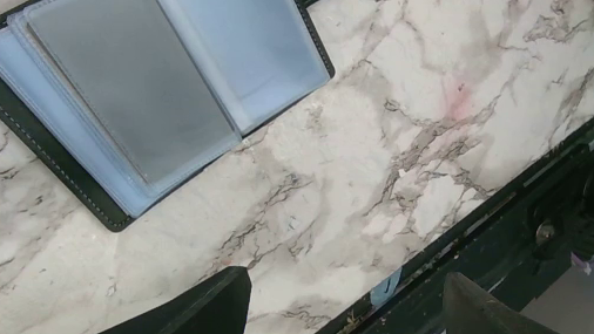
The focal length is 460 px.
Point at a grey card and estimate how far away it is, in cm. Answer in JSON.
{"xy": [106, 32], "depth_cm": 20.5}
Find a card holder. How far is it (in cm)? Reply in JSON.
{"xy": [132, 74], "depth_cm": 21.6}
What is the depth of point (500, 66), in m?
0.376
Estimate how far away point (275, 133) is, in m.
0.281
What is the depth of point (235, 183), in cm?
27.5
